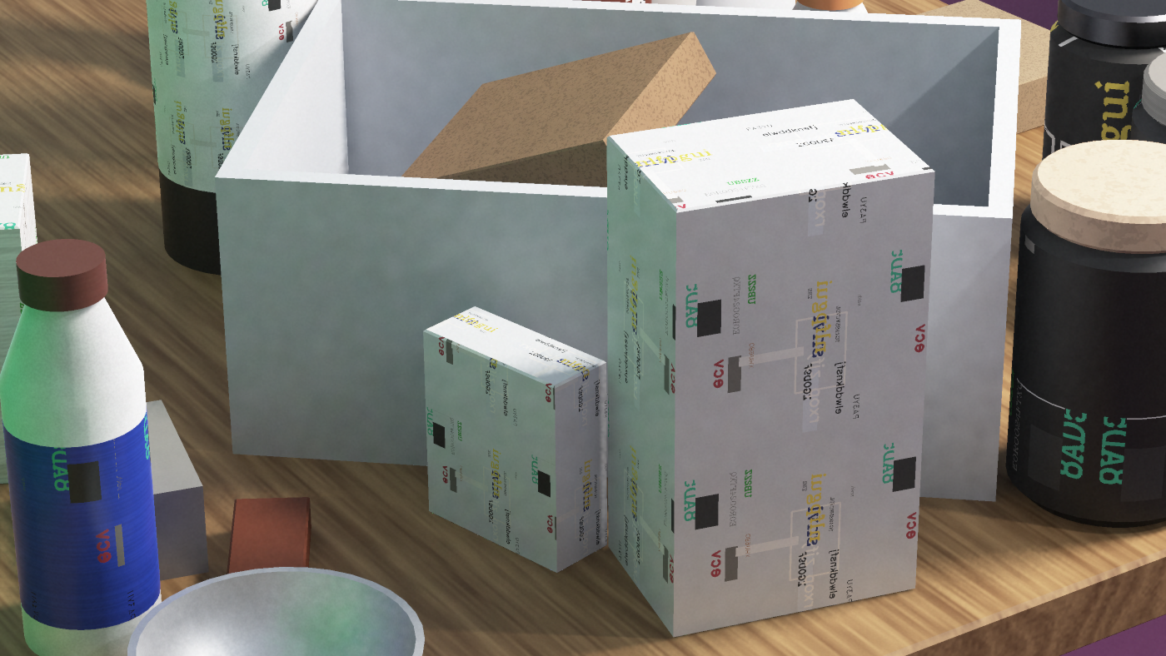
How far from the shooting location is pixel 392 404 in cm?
124.6

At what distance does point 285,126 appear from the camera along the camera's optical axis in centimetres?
128.5

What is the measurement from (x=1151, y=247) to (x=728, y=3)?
1.589 ft

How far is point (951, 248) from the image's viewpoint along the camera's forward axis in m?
1.18

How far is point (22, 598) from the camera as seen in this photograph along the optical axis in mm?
1134

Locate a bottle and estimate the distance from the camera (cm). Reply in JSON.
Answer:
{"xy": [77, 459], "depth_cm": 109.2}

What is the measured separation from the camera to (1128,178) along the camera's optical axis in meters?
1.18

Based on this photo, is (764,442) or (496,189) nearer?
(764,442)

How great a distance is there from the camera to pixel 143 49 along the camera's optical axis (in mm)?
1648

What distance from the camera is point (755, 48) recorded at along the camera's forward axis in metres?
1.36

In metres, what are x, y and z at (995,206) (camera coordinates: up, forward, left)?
(0.045, 1.183, -0.153)

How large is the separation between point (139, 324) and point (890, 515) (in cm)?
37.6

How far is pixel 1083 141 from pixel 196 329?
1.289 ft

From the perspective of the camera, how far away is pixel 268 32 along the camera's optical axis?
1.36 m

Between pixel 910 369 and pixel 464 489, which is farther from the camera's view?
pixel 464 489

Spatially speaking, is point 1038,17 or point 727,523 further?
point 1038,17

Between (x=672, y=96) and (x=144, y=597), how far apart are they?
0.30 meters

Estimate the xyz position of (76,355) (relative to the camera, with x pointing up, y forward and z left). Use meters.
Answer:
(-0.009, 1.082, 0.171)
